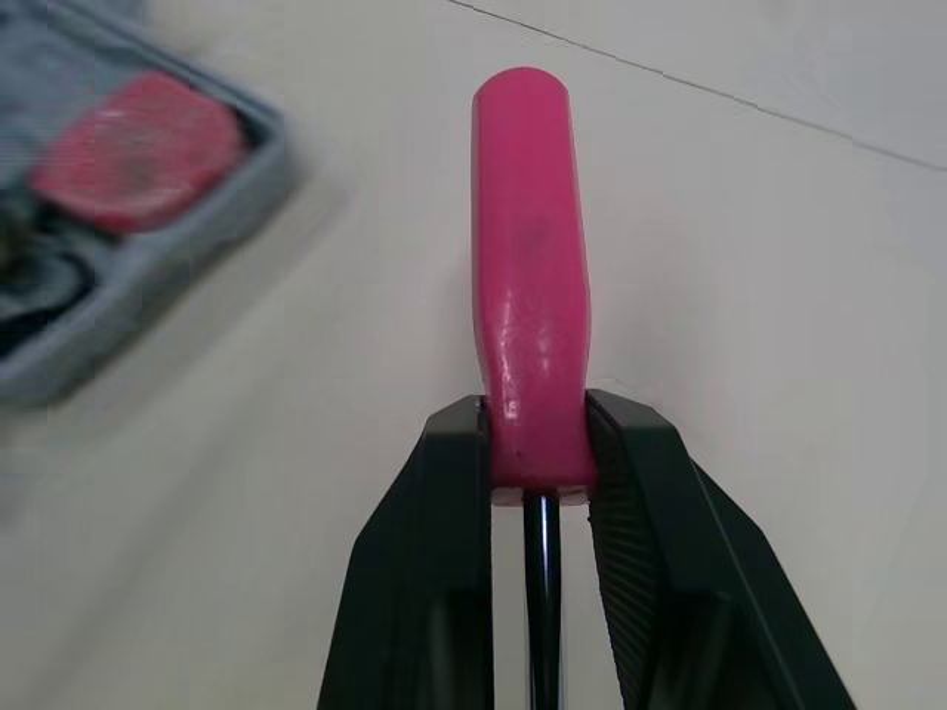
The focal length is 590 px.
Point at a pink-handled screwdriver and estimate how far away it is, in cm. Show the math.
Location: (531, 327)
Endpoints: (487, 390), (583, 387)
Size in the image = sqrt((583 - 487)^2 + (390 - 387)^2) = 96 px
True size: about 1.5 cm
Distance = focal length * true size / size in the image = 590 * 1.5 / 96 = 9.2 cm
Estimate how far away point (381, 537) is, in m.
0.07
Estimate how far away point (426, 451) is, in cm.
7.3
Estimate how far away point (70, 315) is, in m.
0.17
